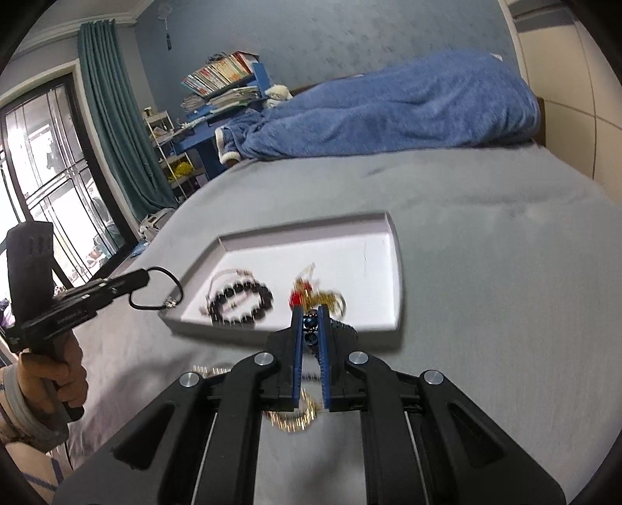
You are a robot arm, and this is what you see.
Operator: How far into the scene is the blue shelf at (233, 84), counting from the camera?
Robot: approx. 1.346 m
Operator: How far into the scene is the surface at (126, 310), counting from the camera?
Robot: approx. 0.366 m
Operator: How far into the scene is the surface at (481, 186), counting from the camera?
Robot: approx. 0.376 m
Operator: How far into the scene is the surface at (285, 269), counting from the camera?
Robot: approx. 0.330 m
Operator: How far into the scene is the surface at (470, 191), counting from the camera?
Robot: approx. 0.373 m
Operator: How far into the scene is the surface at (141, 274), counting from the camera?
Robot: approx. 0.189 m
